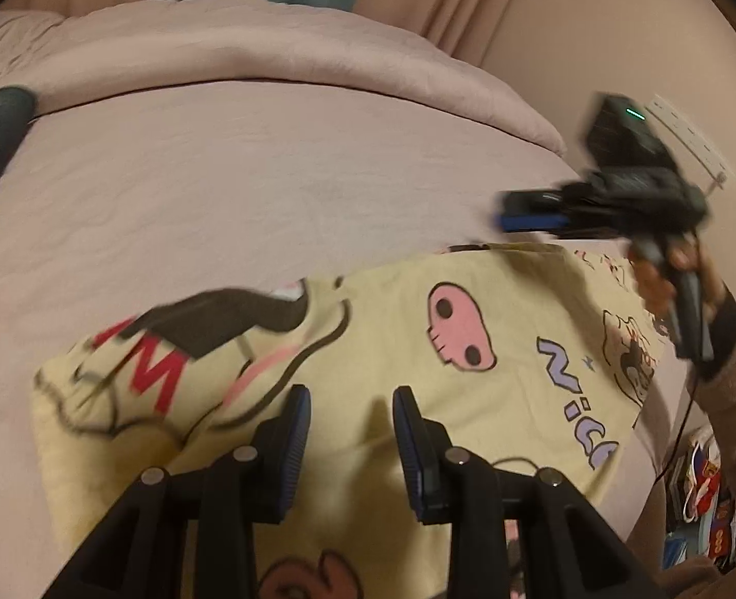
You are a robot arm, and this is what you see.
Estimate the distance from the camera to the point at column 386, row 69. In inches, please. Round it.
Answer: about 16 in
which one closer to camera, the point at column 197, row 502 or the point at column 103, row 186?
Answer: the point at column 197, row 502
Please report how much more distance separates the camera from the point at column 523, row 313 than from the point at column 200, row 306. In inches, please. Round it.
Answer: about 3 in
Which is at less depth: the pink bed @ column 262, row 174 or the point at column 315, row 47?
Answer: the pink bed @ column 262, row 174
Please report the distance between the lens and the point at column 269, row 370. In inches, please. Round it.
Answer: about 5 in
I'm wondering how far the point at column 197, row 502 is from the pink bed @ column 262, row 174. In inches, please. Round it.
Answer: about 8 in
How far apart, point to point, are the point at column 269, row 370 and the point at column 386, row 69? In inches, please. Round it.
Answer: about 19 in
